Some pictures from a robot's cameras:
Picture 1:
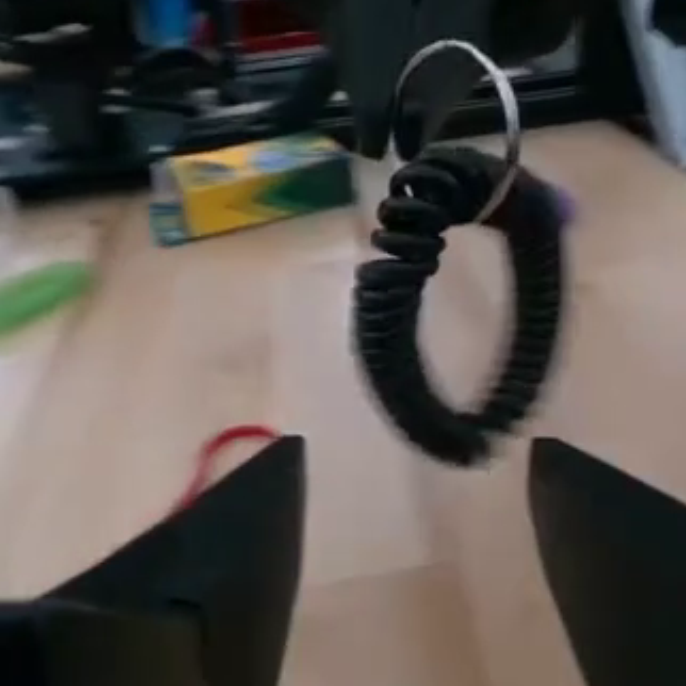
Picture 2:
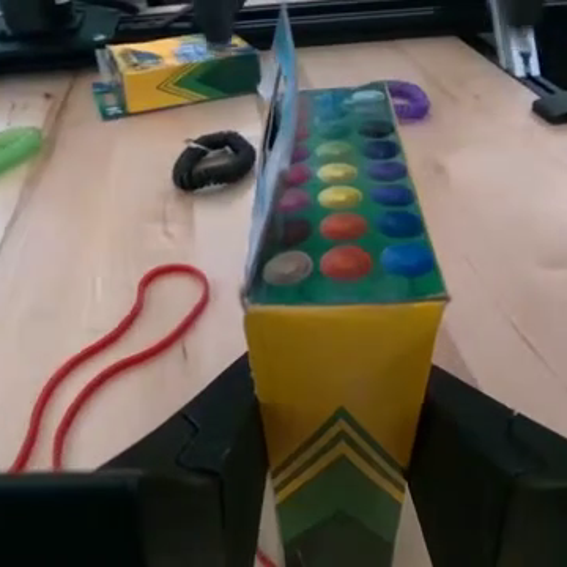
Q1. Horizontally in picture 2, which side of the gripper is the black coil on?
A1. left

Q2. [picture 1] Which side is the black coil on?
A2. right

